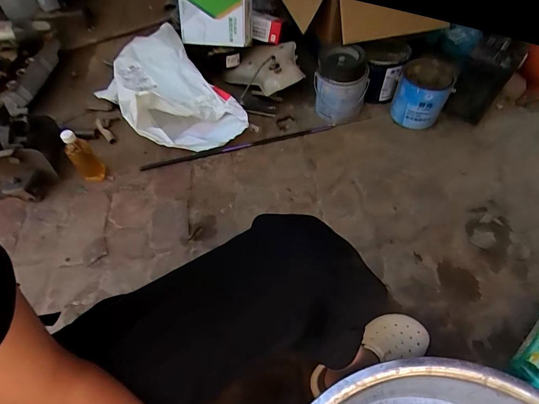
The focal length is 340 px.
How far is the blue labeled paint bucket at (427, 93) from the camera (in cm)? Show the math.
Edges: (435, 58), (410, 129)
Physical size ≈ 21.8 cm
Apparent size = √((435 − 410)² + (129 − 58)²) = 75 px
Distance = focal length × physical size / apparent size = 340 × 21.8 / 75 = 98.8 cm
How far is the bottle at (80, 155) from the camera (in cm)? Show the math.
Edges: (63, 129), (101, 181)
Physical size ≈ 18.8 cm
Apparent size = √((101 − 63)² + (181 − 129)²) = 64 px
Distance = focal length × physical size / apparent size = 340 × 18.8 / 64 = 99.9 cm
